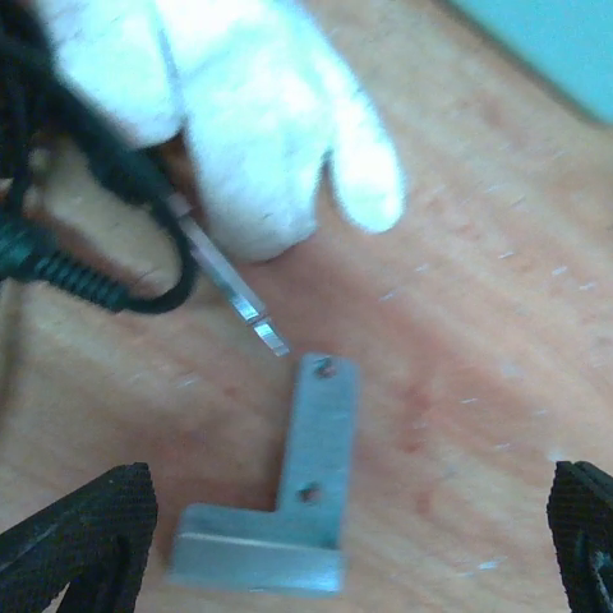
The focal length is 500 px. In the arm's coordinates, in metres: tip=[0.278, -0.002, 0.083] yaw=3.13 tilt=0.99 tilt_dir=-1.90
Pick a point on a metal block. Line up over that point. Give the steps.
Metal block: pixel (284, 549)
Going straight down, the gripper lands at: (271, 512)
Offset right in the image ≈ 0.002 m
Offset up in the image ≈ -0.009 m
Image right, in the arm's axes = (cos(yaw), sin(yaw)) = (cos(3.13), sin(3.13)) = (-1.000, 0.012)
Image up, in the arm's axes = (-sin(yaw), cos(yaw)) = (-0.012, -1.000)
Move = offset right * image right + offset up * image up = 0.002 * (-1.000, 0.012) + (-0.009) * (-0.012, -1.000) = (-0.002, 0.009) m
Target = tip + move = (0.278, -0.002) + (-0.002, 0.009) = (0.276, 0.007) m
Distance to move = sqrt((-0.002)^2 + 0.009^2) = 0.009 m
Lined up already (within 0.02 m)? 0.009 < 0.02, so yes
